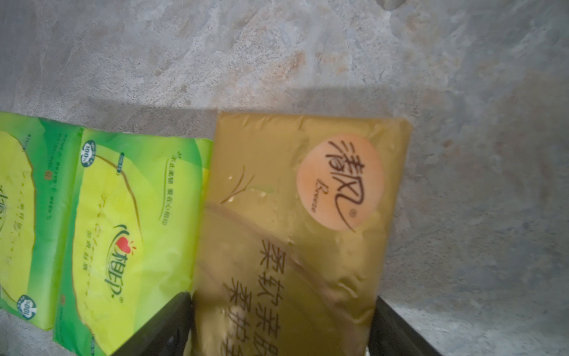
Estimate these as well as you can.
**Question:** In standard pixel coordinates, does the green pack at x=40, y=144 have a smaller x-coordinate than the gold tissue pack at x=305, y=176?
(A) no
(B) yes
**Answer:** (B)

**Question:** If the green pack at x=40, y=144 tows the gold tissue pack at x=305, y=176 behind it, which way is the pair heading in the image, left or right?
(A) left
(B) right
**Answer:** (A)

